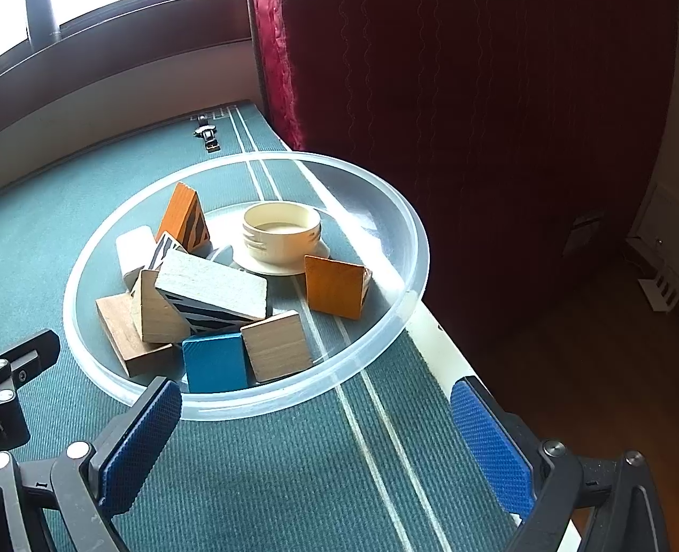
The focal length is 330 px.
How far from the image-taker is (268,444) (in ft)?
0.436

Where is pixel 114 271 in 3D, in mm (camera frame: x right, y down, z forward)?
(-161, -4, 197)

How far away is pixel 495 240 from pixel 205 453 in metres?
0.636

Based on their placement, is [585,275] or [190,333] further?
[585,275]

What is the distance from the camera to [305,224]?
0.213 metres

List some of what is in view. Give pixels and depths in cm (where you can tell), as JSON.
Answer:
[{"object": "striped white block", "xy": [208, 292], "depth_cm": 15.8}, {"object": "pale wooden wedge", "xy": [155, 313], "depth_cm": 15.0}, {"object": "cream threaded cap", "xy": [281, 233]}, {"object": "plain wooden cube", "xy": [275, 345], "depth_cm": 15.6}, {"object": "clear plastic bowl", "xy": [401, 313]}, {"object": "blue block", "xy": [214, 362], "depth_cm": 14.4}]

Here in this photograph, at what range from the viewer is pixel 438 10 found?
0.304 m

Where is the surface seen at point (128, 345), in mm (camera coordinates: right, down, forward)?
(-107, 35, 141)

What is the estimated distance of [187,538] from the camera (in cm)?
9.6

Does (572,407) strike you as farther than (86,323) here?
Yes

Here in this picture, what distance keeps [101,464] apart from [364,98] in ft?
1.362

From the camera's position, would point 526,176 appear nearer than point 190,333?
No

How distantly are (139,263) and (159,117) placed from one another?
1.566 ft

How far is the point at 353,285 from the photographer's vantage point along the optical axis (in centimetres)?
16.4

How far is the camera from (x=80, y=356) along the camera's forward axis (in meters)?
0.119

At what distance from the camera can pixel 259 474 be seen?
122mm

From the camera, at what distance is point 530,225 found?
63.4cm

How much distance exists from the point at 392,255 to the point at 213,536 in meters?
0.185
